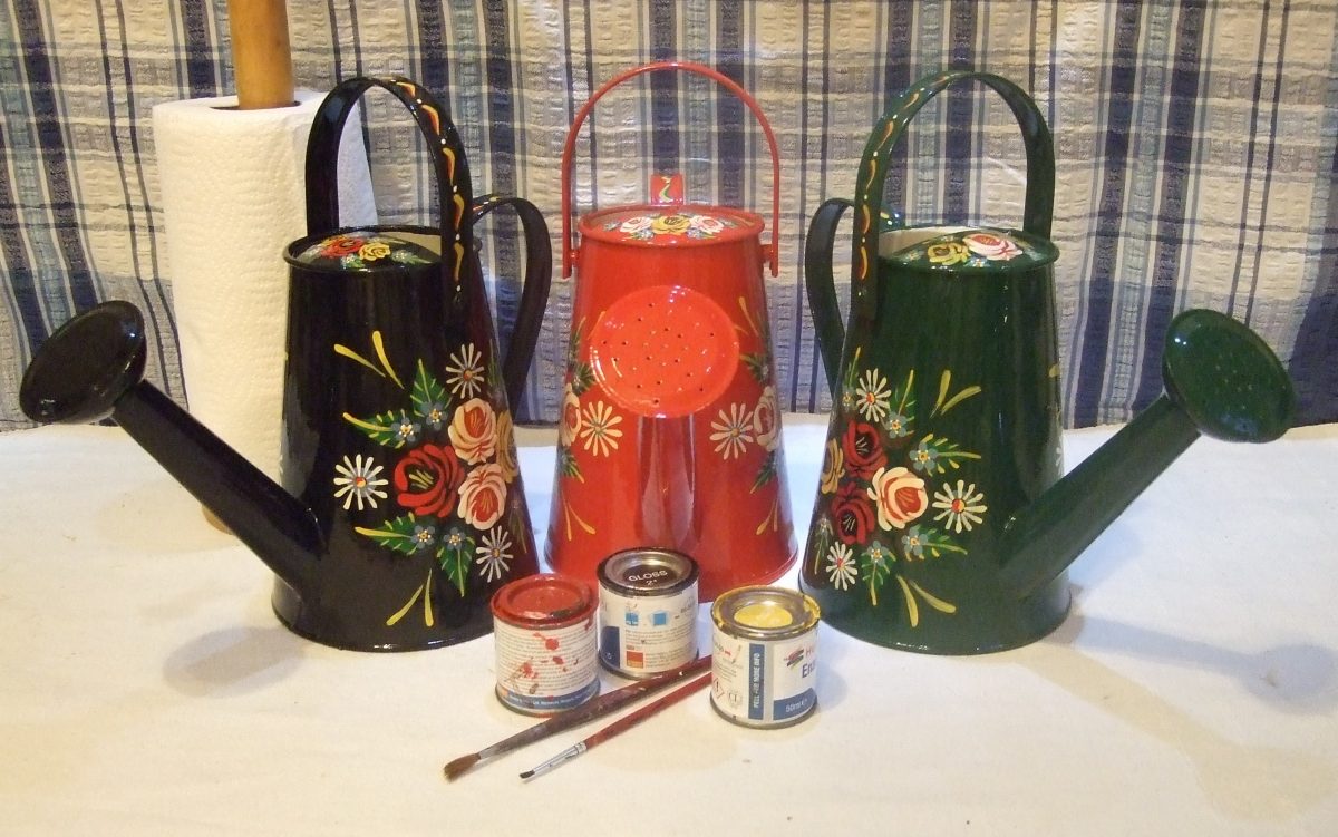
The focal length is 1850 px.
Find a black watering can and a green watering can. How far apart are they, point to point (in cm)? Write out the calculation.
Black watering can: pixel (354, 410), depth ≈ 91.7 cm
Green watering can: pixel (981, 416), depth ≈ 91.3 cm
Offset across the image ≈ 31.1 cm
Depth offset = 91.7 − 91.3 = 0.4 cm
Distance = √(offset across the image² + depth offset²) = √(31.1² + 0.4²) = 31.1 cm
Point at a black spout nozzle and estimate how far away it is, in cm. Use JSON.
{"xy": [166, 432], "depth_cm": 87.7}
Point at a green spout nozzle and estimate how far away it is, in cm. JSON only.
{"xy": [1153, 440], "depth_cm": 85.5}
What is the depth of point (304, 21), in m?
1.13
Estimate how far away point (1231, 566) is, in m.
1.03
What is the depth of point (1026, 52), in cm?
112.7
